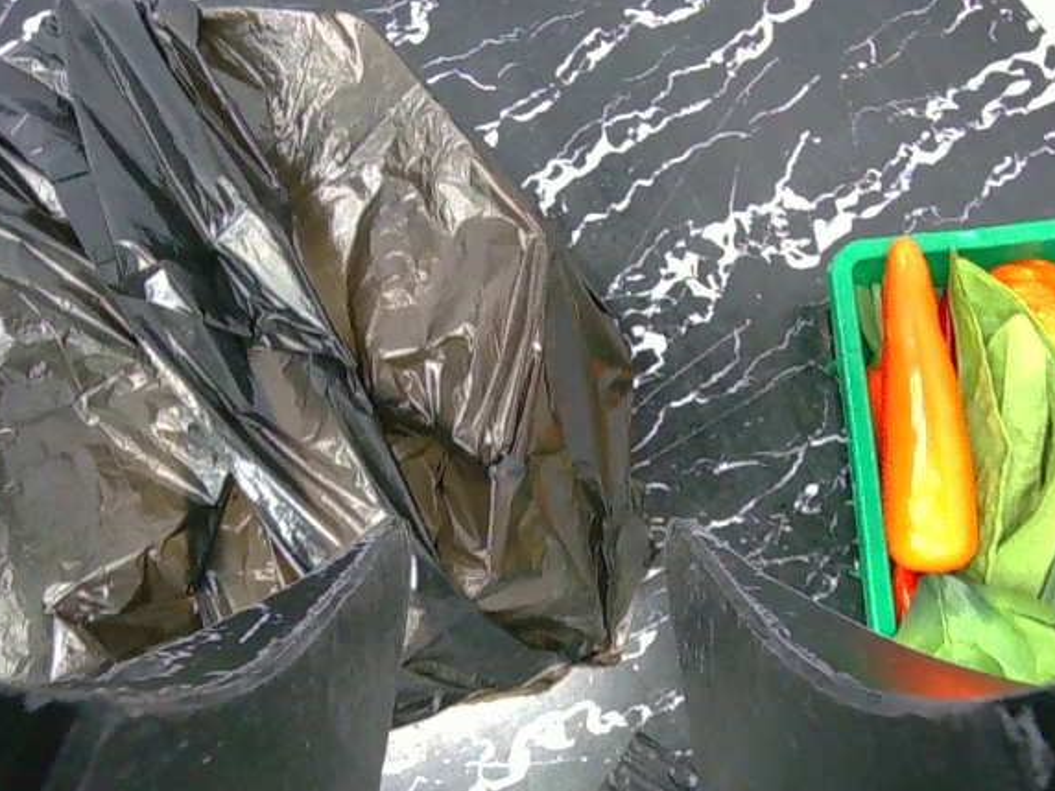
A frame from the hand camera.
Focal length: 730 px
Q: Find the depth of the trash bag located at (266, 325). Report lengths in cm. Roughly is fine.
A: It's roughly 20 cm from the lens.
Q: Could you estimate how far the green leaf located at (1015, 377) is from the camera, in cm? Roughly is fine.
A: Depth: 36 cm.
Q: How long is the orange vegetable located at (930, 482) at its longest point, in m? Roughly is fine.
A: About 0.18 m.
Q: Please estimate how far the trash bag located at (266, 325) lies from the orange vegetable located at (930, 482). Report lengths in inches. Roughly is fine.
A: I'd say 13 in.
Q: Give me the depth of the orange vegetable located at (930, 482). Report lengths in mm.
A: Depth: 367 mm.
